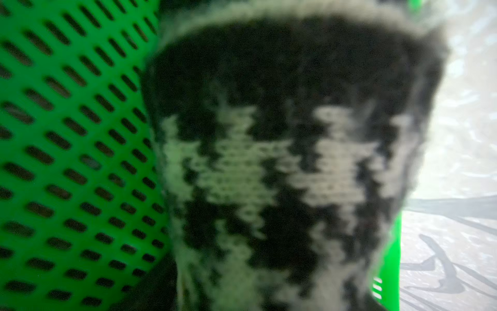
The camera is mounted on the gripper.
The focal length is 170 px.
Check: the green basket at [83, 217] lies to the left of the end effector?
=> Yes.
